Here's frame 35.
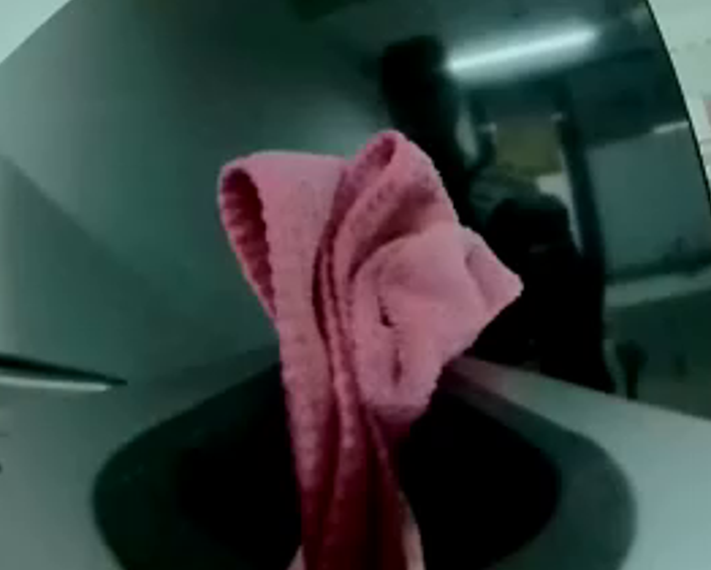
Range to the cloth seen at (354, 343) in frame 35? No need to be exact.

88mm

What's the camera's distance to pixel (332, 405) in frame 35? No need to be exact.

88mm

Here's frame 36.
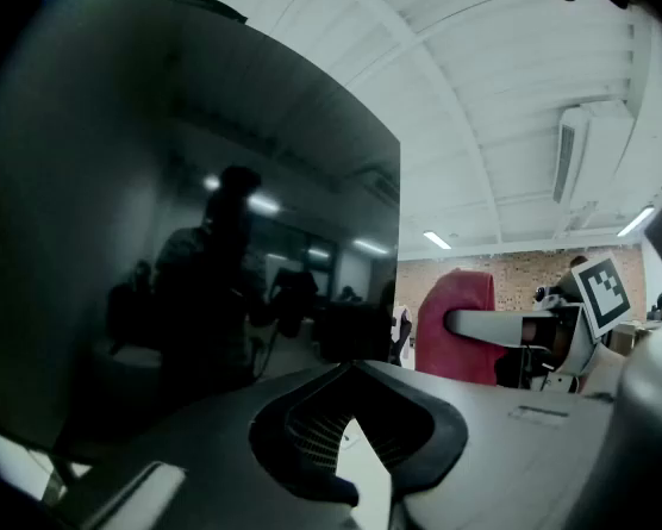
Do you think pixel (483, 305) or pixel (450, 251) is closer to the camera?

Pixel (483, 305)

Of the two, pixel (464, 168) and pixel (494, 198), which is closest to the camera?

Pixel (464, 168)

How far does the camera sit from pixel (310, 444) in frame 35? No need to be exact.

86mm

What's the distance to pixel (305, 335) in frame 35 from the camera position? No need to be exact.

89mm

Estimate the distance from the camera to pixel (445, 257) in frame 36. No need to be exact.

4006mm

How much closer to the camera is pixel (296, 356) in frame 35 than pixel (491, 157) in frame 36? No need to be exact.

1299mm

